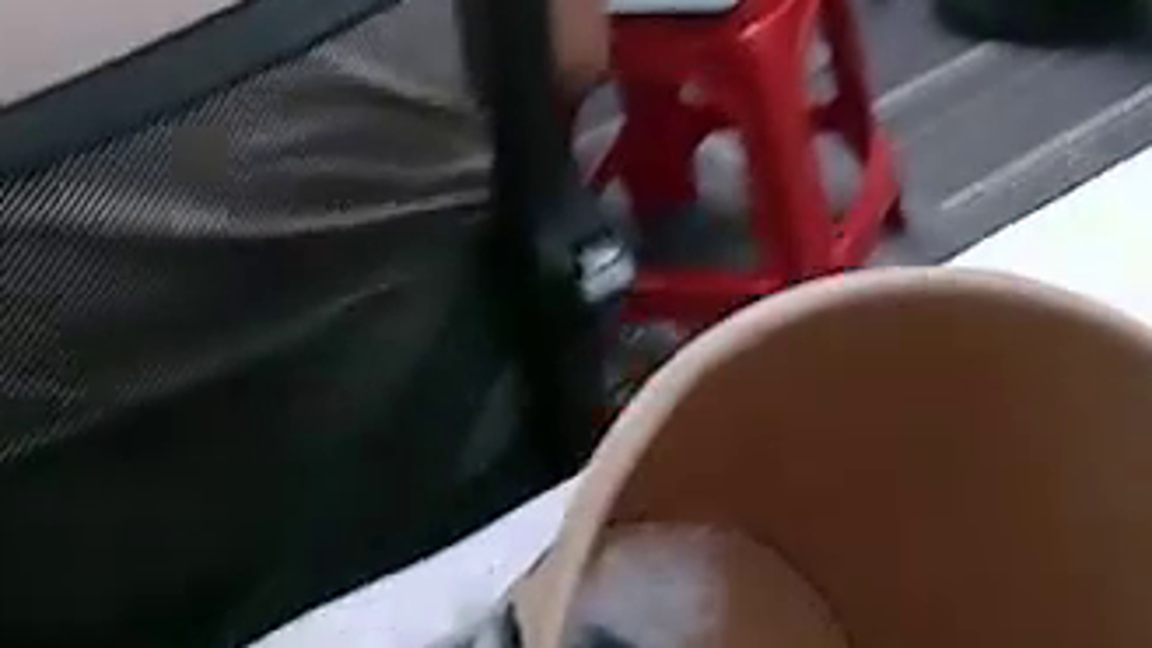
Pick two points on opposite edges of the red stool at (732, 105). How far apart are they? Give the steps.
Real span ≈ 28.1 cm
Endpoints: (620, 134), (865, 73)
Span in the image = sqrt((865 - 620)^2 + (134 - 73)^2) = 252 px
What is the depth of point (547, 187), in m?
0.82
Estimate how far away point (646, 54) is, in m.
1.47
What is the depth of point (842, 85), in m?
1.74
